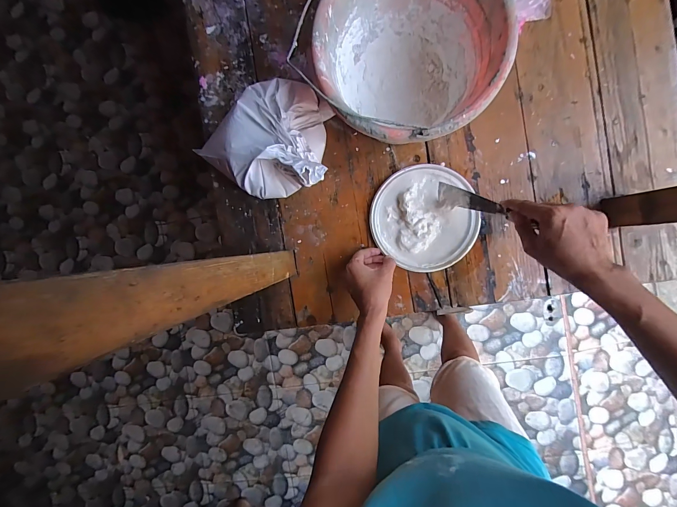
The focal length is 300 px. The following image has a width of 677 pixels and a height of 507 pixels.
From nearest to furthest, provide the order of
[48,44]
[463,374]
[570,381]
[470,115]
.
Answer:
[470,115], [463,374], [570,381], [48,44]

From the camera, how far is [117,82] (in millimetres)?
1318

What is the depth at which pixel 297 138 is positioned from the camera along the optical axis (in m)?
0.46

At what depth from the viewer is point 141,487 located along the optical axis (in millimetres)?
1429

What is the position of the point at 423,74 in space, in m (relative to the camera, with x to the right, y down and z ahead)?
(0.141, -0.298, 0.503)

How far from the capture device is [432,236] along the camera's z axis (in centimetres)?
51.4

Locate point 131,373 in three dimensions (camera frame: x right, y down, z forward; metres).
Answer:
(-0.932, 0.540, 1.364)

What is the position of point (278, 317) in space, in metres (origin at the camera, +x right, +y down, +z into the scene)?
(-0.110, 0.118, 0.558)

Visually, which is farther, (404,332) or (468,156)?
(404,332)

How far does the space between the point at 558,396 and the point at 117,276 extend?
1.52 m

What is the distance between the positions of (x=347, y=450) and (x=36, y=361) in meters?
0.30

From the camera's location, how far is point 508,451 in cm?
44.9

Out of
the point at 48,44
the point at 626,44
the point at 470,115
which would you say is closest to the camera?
the point at 470,115

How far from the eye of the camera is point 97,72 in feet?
4.22

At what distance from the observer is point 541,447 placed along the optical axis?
3.943 feet

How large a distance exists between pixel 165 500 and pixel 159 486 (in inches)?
3.04

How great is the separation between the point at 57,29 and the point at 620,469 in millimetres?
2971

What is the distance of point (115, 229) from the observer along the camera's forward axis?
132.7 cm

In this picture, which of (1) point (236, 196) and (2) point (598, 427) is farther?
(2) point (598, 427)

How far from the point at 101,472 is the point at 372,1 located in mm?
2106

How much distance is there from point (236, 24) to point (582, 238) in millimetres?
639

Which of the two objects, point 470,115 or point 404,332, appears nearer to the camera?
point 470,115

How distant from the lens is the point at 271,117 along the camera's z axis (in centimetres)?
46.4
